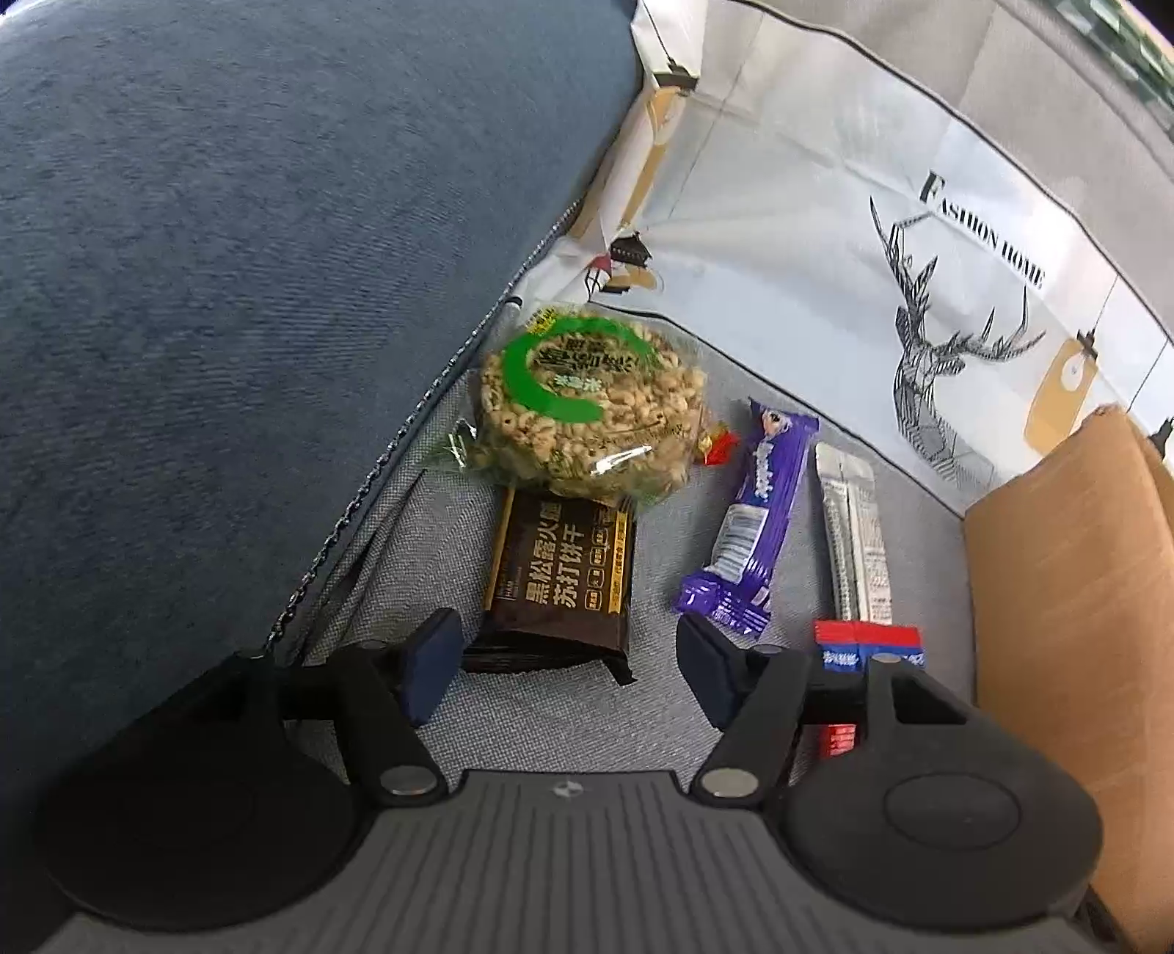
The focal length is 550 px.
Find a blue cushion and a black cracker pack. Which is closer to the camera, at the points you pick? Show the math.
Blue cushion: pixel (257, 257), depth ≈ 6.5 cm
Black cracker pack: pixel (562, 580), depth ≈ 17.1 cm
Compare the depths: 6.5 < 17.1
Closer to the camera: blue cushion
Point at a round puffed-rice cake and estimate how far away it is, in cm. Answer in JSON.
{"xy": [588, 412], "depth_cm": 17.8}
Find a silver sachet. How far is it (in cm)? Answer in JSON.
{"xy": [855, 536], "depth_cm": 23.3}
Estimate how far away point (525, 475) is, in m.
0.18
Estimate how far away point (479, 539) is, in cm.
18.7
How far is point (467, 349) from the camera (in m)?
0.20
